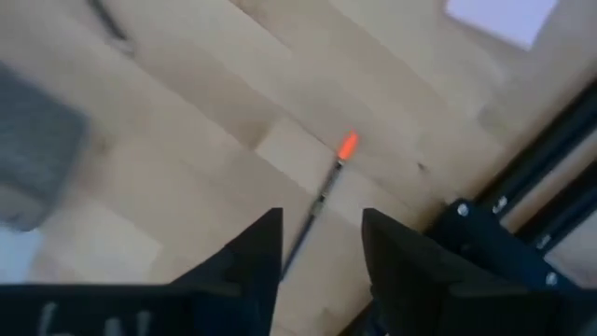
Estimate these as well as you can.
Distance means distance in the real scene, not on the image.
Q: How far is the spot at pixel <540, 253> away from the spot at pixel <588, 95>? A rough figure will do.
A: ~14 cm
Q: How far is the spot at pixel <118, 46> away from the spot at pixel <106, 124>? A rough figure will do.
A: ~7 cm
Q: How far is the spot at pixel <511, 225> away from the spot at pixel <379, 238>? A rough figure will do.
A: ~26 cm
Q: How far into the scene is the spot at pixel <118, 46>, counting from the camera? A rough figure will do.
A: ~26 cm
